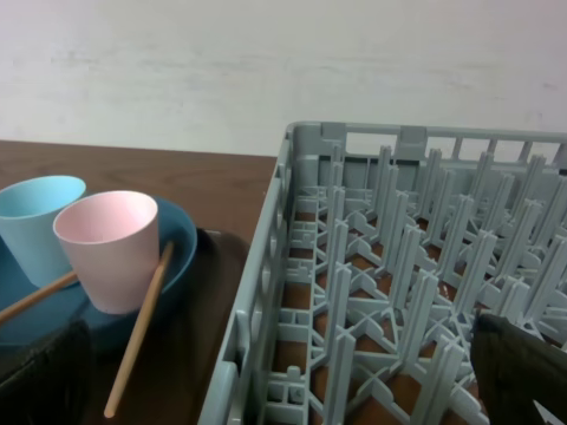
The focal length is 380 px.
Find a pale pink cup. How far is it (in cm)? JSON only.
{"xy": [105, 226], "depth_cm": 32.7}
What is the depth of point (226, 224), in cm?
45.0
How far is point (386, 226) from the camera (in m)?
0.40
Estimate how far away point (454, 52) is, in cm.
51.6
